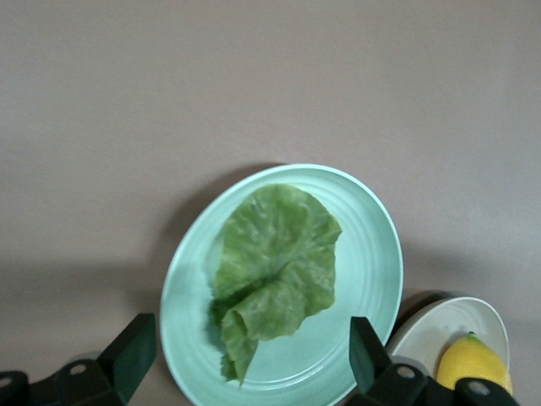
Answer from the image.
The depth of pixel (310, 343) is 271 mm.
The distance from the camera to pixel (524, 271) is 397 mm.
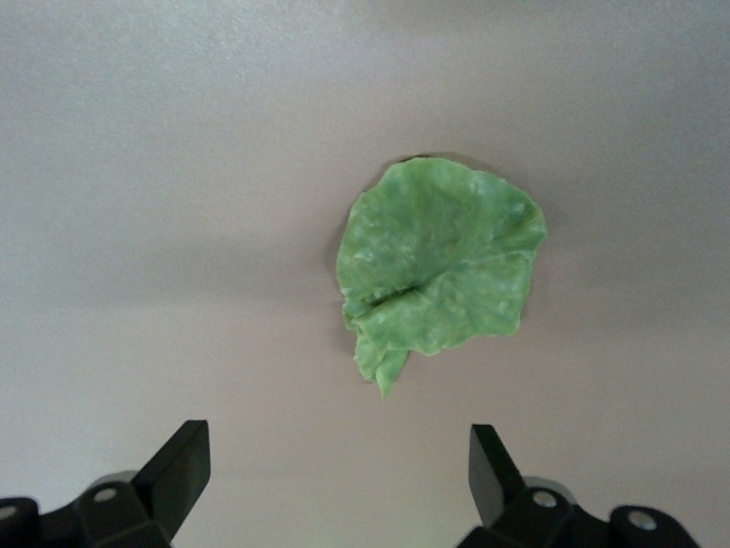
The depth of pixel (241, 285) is 244 mm.
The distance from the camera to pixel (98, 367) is 284 mm.
